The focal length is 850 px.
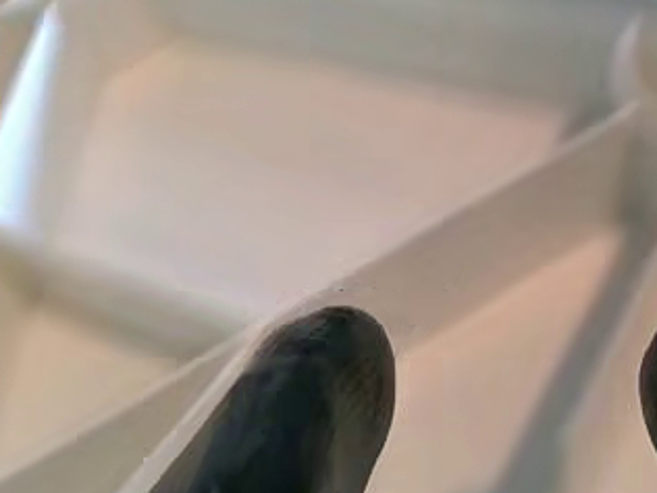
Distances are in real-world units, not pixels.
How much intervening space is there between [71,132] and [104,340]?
75 mm

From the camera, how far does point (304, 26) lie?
0.239 metres

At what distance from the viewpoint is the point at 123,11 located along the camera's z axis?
0.877 feet

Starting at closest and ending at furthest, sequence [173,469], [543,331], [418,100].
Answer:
1. [173,469]
2. [543,331]
3. [418,100]

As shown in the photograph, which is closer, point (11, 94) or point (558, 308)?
point (558, 308)

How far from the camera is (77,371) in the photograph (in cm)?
19.3

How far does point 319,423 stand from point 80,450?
0.088 m

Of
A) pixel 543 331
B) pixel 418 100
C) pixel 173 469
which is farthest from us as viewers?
pixel 418 100

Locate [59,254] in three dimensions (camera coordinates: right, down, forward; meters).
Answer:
(-0.060, 0.002, 0.201)

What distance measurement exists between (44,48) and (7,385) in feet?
0.339

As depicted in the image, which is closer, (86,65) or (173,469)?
(173,469)

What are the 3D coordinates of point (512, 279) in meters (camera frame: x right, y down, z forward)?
(0.036, 0.007, 0.160)

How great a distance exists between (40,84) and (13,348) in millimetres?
80

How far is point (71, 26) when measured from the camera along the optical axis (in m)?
0.263

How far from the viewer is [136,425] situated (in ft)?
0.498

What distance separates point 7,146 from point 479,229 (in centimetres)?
13.1

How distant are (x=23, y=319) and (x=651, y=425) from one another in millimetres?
156

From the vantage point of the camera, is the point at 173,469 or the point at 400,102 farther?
the point at 400,102

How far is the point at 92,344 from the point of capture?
196 millimetres

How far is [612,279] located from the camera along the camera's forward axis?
152 millimetres

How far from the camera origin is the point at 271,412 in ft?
0.244

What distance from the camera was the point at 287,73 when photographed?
237mm

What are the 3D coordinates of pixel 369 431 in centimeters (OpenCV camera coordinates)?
(0.5, 2.0, 9.2)
